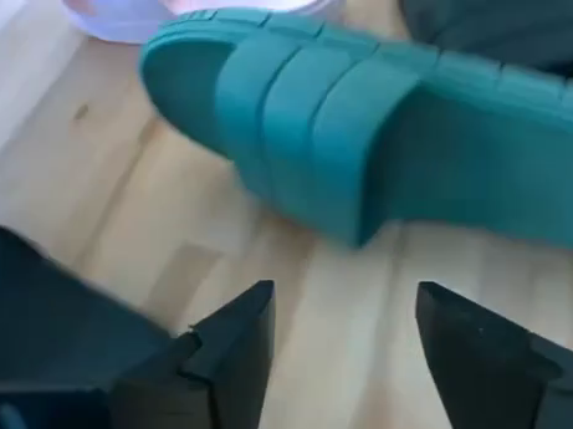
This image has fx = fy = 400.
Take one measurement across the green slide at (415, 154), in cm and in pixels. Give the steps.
Real size ~ 8.3 cm
Opposite edges: (401, 219), (439, 53)
Size in pixels = sqrt((439 - 401)**2 + (219 - 53)**2) = 170 px
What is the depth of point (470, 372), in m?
0.08
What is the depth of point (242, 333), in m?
0.07
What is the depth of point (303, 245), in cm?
23.9
